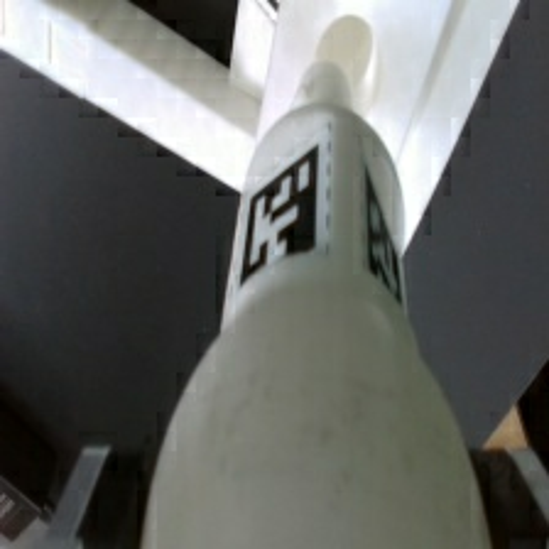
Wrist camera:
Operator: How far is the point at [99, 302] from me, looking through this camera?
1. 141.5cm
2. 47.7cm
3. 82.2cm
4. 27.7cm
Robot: 4
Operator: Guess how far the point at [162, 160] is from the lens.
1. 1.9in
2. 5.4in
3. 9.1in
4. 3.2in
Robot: 3
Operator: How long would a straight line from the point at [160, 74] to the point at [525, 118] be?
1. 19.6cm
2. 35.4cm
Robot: 1
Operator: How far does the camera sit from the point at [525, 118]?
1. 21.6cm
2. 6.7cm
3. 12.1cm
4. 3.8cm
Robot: 1
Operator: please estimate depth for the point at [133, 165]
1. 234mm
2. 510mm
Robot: 1
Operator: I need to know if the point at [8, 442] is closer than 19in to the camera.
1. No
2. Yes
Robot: 2
